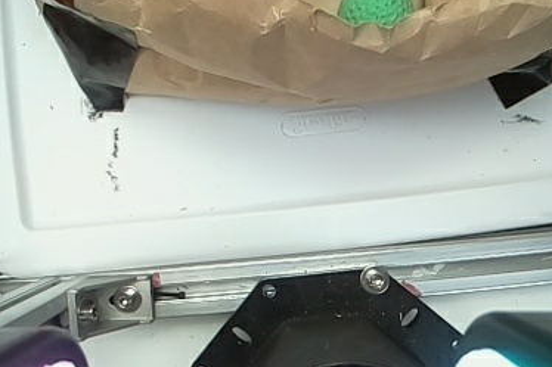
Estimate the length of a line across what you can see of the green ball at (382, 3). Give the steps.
Physical size ≈ 3.5 cm
Edge pixels: (341, 3), (412, 3)
Size in the image = 412 - 341 = 71 px
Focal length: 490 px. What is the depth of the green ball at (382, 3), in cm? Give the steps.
Distance = focal length * physical size / size in the image = 490 * 3.5 / 71 = 24.2 cm
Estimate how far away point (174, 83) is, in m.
0.231
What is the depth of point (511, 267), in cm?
27.5
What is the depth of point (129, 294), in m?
0.283
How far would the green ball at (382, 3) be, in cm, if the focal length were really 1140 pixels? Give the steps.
Distance = focal length * physical size / size in the image = 1140 * 3.5 / 71 = 56.2 cm
